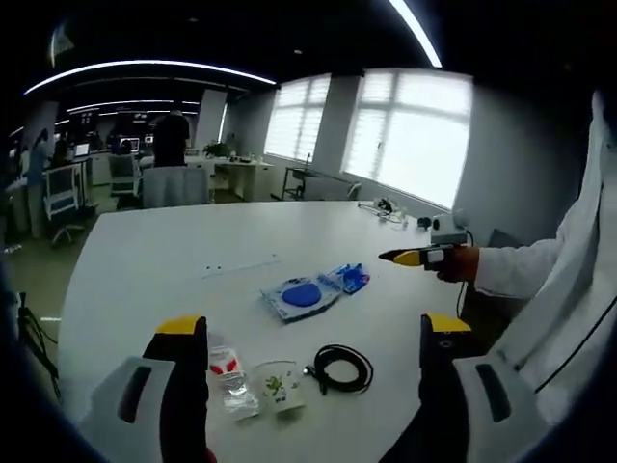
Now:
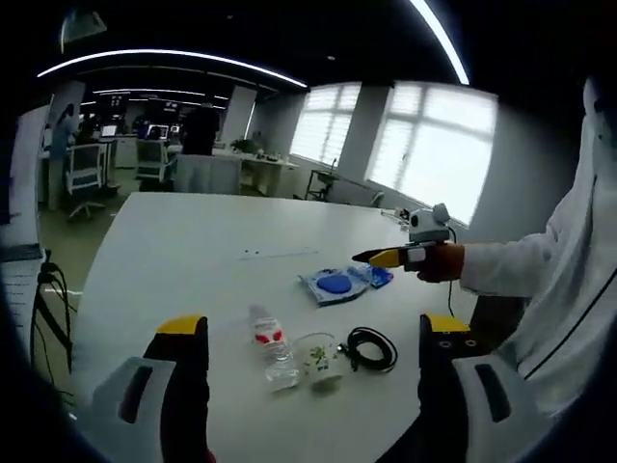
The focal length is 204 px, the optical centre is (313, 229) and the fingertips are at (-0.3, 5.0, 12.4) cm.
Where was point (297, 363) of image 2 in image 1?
[256, 392]
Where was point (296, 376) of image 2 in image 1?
[256, 406]
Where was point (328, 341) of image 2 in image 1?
[286, 369]
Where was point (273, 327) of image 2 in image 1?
[226, 356]
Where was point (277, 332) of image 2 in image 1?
[231, 361]
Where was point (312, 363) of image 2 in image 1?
[269, 394]
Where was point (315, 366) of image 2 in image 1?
[272, 397]
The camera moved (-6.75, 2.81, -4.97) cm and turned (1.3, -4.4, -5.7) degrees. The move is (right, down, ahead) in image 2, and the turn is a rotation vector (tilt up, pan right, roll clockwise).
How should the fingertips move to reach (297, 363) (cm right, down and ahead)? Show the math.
In image 1: (256, 392)
Lens distortion: too large to triangulate
Depth ≈ 27.8 cm
Right of the camera ≈ -2.7 cm
Down from the camera ≈ 21.6 cm
Offset = (right, down, depth) - fingertips = (-2.7, 21.6, 27.8) - (-0.3, 5.0, 12.4) = (-2.4, 16.6, 15.4) cm
Between the fingers? no
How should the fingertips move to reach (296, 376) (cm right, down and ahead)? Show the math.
In image 1: (256, 406)
Lens distortion: too large to triangulate
Depth ≈ 26.8 cm
Right of the camera ≈ -2.9 cm
Down from the camera ≈ 24.0 cm
Offset = (right, down, depth) - fingertips = (-2.9, 24.0, 26.8) - (-0.3, 5.0, 12.4) = (-2.6, 19.0, 14.4) cm
Between the fingers? no
